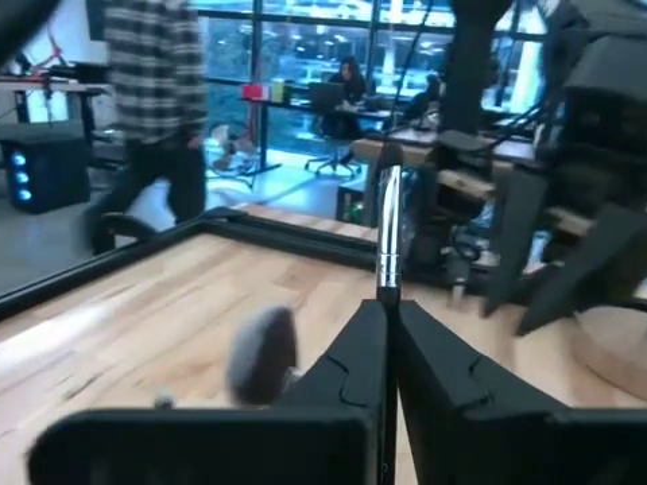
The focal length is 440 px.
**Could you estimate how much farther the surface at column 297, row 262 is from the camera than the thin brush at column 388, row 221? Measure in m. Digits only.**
0.551

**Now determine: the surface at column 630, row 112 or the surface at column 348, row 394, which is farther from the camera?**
surface at column 630, row 112

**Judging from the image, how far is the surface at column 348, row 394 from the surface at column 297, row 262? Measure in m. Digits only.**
0.605

